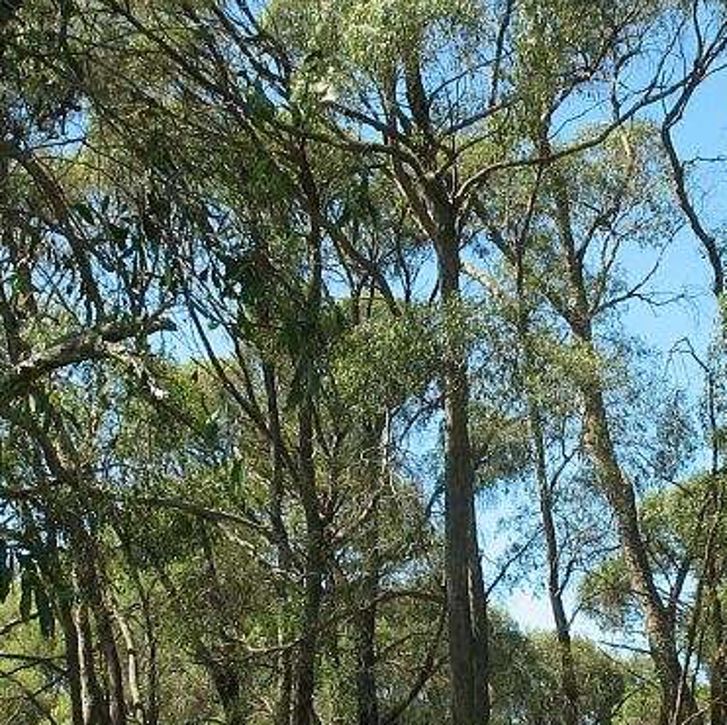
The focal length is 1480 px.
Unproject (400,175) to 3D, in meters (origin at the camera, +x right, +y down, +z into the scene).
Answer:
(0.43, -2.05, 16.74)

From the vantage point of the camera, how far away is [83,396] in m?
8.66

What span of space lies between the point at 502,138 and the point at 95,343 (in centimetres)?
1058

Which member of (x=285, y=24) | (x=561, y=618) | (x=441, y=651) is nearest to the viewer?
(x=285, y=24)

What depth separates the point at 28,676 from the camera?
26518mm

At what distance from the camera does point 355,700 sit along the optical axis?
21868 millimetres

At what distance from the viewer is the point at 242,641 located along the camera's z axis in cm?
1610

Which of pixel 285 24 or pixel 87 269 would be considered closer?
pixel 87 269

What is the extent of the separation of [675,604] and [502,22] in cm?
725

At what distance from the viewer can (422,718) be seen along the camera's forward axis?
25966 mm

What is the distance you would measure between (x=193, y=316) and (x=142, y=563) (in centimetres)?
164

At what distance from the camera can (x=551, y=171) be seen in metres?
18.8

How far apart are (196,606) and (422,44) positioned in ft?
18.9

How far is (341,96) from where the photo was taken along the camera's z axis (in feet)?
46.3

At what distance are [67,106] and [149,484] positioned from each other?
253 centimetres

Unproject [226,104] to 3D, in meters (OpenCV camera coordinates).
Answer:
(-0.59, -1.12, 6.75)

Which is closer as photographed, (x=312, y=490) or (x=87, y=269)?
(x=87, y=269)

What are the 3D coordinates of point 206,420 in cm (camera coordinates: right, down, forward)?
(-88, 33, 851)

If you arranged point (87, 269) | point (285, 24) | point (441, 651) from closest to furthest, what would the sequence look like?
point (87, 269)
point (285, 24)
point (441, 651)

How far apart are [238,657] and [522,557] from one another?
6007 mm

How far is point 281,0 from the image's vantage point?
16093mm

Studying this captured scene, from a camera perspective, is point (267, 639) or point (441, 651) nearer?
point (267, 639)

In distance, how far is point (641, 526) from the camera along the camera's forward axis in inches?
731
